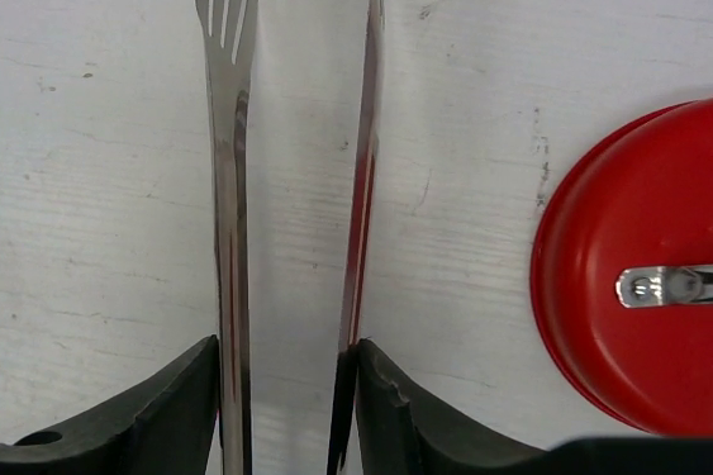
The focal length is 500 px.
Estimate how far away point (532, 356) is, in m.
0.171
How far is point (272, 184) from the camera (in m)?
0.178
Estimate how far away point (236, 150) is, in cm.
17.9
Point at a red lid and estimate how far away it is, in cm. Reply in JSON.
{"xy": [632, 207], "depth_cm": 14.2}
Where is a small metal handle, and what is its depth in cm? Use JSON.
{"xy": [660, 285], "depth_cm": 14.0}
